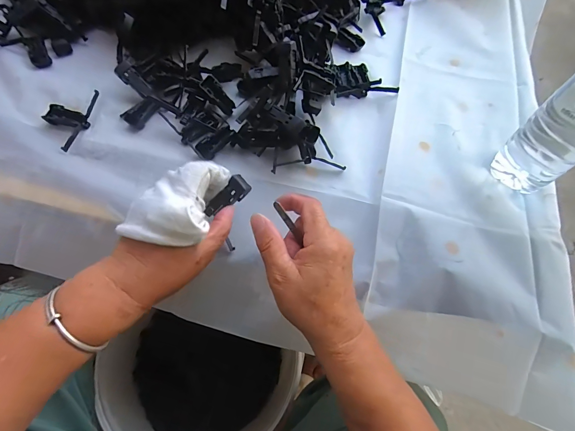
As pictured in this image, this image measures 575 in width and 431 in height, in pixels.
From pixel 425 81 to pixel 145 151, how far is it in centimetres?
37.6

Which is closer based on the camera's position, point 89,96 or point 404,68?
point 89,96

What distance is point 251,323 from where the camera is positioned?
0.32 m

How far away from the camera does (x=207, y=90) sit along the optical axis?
1.201ft

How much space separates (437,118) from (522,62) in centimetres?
18.2

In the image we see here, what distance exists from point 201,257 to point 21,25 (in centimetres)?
42.7

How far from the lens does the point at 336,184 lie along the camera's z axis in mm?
357

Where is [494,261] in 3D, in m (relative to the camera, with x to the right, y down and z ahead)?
(0.211, 0.047, 0.324)

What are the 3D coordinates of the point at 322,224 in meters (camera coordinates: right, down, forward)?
(0.028, 0.007, 0.252)

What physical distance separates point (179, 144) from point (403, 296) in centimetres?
29.5

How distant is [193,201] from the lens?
0.805 ft

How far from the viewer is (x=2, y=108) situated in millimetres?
368

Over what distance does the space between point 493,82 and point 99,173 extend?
51.8 centimetres

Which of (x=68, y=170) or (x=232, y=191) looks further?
(x=68, y=170)

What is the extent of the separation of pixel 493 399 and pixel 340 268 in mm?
203

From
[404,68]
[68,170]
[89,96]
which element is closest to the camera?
[68,170]

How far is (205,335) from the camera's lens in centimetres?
57.1

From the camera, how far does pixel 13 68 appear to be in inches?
15.65

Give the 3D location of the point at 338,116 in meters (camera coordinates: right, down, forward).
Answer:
(0.065, -0.126, 0.403)

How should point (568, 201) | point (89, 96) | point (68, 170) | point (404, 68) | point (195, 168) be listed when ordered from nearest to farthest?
point (195, 168) → point (68, 170) → point (89, 96) → point (404, 68) → point (568, 201)

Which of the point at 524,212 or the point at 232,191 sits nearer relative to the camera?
the point at 232,191

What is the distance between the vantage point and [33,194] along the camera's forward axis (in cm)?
33.1

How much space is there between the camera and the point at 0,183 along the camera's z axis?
0.33 metres
